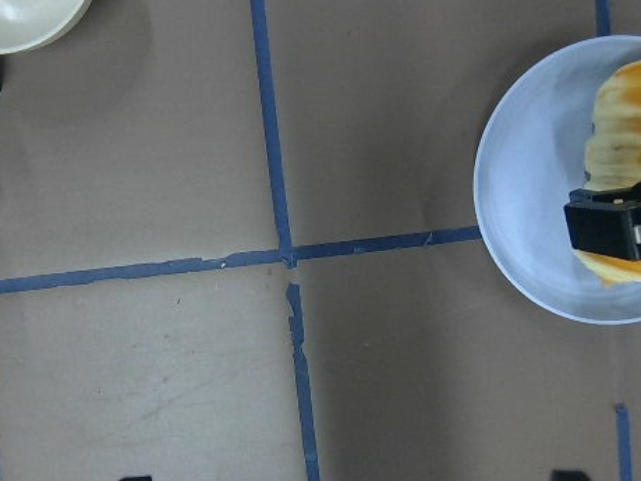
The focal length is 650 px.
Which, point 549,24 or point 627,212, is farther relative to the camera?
point 549,24

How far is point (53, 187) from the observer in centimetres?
46.4

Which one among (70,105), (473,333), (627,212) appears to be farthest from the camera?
(473,333)

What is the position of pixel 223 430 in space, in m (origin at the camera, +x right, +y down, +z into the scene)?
(-0.074, 0.144, 0.486)

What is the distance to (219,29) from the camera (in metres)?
0.46

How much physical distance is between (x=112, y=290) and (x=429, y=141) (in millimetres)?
258

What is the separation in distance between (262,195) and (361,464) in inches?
8.62

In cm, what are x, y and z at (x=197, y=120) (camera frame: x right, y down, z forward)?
(-8.9, -8.7, 46.6)

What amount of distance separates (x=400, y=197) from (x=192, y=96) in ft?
0.55

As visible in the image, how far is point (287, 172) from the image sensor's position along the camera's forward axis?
0.47 meters

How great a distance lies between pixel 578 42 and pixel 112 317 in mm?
383

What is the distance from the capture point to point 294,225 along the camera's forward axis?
0.48 meters

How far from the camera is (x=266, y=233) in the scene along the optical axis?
1.560 ft

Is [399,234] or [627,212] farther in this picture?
[399,234]

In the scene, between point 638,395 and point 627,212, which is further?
point 638,395

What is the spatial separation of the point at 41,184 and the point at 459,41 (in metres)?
0.32

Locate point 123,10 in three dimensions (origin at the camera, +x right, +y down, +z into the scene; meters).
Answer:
(-0.140, -0.163, 0.457)

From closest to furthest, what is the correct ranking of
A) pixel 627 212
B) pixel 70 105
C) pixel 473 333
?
pixel 627 212, pixel 70 105, pixel 473 333

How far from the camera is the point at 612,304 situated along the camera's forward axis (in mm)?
477

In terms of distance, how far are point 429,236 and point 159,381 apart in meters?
0.23

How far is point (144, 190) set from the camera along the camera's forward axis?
46.8cm

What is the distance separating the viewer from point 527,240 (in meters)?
0.48

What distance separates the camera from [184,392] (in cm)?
48.2
